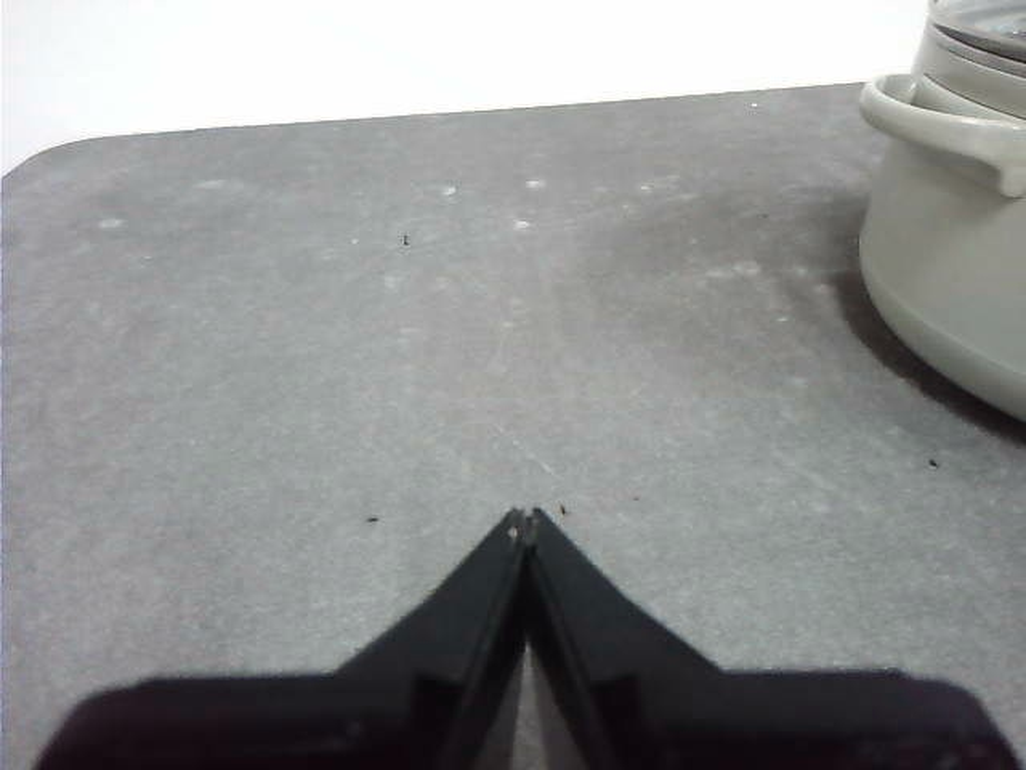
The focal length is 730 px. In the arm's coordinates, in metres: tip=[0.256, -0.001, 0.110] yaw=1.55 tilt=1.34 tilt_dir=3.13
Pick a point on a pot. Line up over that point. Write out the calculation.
Pot: at (956, 271)
Going straight down, the gripper lands: below the image
Error right in the image ≈ 0.163 m
Error up in the image ≈ 0.161 m
Image right, in the arm's axes = (cos(yaw), sin(yaw)) = (cos(1.55), sin(1.55)) = (0.021, 1.000)
Image up, in the arm's axes = (-sin(yaw), cos(yaw)) = (-1.000, 0.021)
Move = error right * image right + error up * image up = 0.163 * (0.021, 1.000) + 0.161 * (-1.000, 0.021) = (-0.158, 0.166) m
Target = tip + move = (0.256, -0.001) + (-0.158, 0.166) = (0.098, 0.165) m
Length of the move = sqrt((-0.158)^2 + 0.166^2) = 0.229 m
Lined up before the move (within 0.02 m)? 0.229 >= 0.02, so no
